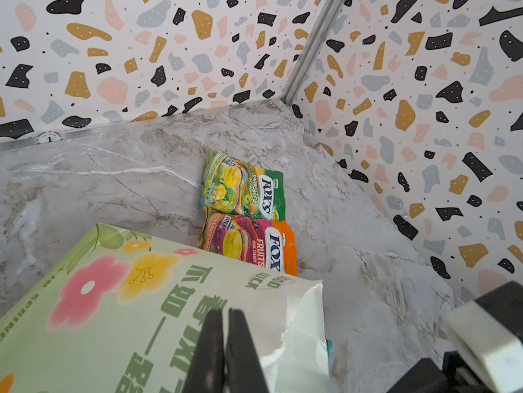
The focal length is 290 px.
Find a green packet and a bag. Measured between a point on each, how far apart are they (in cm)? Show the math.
Green packet: at (241, 188), depth ≈ 51.7 cm
Bag: at (259, 242), depth ≈ 45.6 cm
Gap across the image ≈ 7.8 cm
Depth gap = 51.7 - 45.6 = 6.1 cm
Total distance = sqrt(gap across the image^2 + depth gap^2) = sqrt(7.8^2 + 6.1^2) = 9.9 cm
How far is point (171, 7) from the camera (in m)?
0.49
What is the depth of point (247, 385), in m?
0.07
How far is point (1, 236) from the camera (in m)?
0.38
